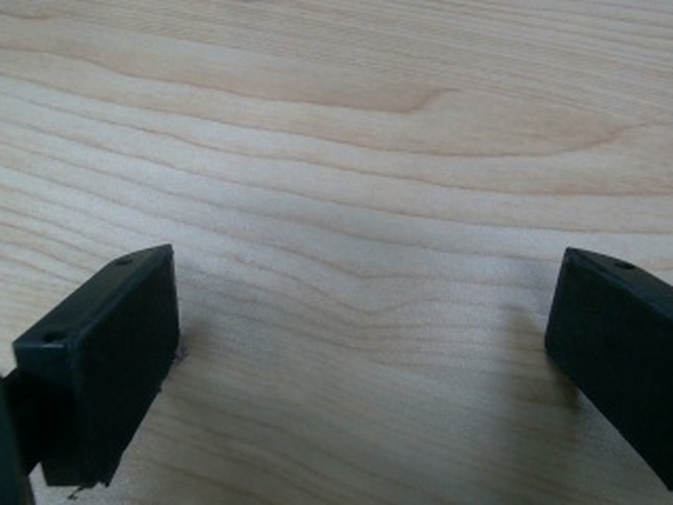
Compute the depth of pixel <623, 205> in camera coordinates. [inches] 4.7
Compute the depth of pixel <5, 320> in camera coordinates. [inches] 3.9
Need depth of pixel <499, 165> from the camera. [inches] 4.9
